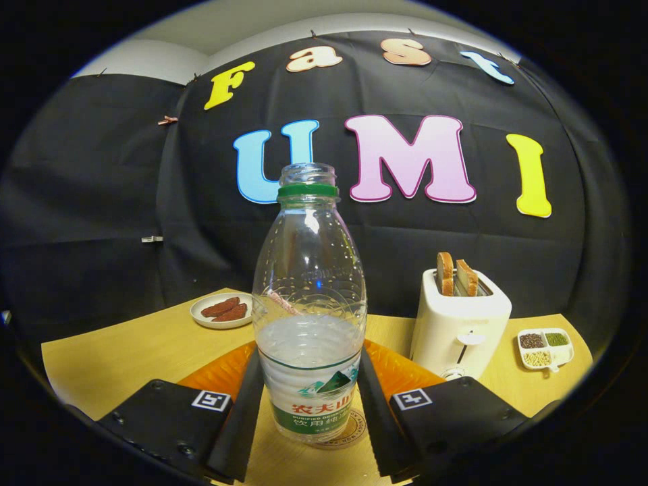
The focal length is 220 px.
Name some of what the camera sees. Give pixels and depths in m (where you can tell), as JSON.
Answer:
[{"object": "orange ribbed mat", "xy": [404, 371], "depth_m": 0.092}, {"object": "wooden table", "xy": [111, 364]}, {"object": "white toaster", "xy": [461, 327], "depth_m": 0.193}, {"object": "clear plastic bottle", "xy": [309, 297]}, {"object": "round tan coaster", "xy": [355, 430]}]

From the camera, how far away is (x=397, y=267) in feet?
1.802

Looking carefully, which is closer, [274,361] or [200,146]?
[274,361]

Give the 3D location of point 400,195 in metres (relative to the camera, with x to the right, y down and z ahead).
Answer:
(0.195, -0.139, 0.528)

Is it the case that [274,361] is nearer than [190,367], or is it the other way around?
[274,361]

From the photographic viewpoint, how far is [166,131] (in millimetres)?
785

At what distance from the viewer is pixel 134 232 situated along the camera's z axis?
0.716 metres

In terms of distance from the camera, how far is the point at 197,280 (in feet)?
2.744

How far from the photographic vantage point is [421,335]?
0.239m

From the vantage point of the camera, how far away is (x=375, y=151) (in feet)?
1.751

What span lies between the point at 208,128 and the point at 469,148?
3.180ft

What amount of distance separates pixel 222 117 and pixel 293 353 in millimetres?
995

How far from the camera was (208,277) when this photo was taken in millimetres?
815

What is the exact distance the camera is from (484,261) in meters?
0.470

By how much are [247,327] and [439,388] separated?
1.568 feet

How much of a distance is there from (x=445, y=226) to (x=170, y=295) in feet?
3.701

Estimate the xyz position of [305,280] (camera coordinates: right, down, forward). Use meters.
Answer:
(-0.008, 0.019, 0.097)

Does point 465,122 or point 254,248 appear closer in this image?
point 465,122
